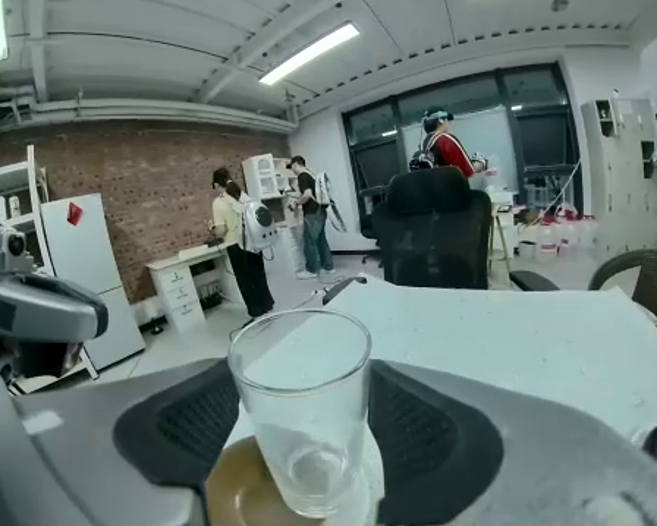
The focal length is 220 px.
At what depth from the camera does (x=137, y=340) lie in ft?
5.185

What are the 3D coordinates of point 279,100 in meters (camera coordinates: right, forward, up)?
(-0.757, 3.082, 2.695)

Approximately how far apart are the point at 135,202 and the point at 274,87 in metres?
2.502

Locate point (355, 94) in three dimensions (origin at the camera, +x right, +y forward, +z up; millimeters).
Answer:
(479, 2928, 2597)

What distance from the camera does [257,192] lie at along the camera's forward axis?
305.4cm

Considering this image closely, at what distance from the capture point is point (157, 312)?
2.052 metres

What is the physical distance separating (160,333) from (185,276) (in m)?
0.724

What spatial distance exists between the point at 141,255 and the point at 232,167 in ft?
5.934

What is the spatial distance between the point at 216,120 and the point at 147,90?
1.009 meters

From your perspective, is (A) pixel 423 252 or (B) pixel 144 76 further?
(B) pixel 144 76

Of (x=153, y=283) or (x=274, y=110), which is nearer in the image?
(x=153, y=283)

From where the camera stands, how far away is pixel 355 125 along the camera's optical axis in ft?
11.486

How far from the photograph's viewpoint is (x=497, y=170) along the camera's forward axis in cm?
237.4

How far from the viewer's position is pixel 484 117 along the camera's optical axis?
8.096 feet

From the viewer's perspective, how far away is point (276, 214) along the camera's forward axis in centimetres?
361.3

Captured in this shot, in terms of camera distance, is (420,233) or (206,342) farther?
(206,342)

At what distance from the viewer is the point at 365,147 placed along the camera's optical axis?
11.509 ft

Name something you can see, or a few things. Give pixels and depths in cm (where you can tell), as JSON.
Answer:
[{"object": "bowl", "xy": [250, 519]}, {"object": "clear drinking glass", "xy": [302, 393]}, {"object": "brick wall", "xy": [179, 205], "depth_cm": 237.5}]
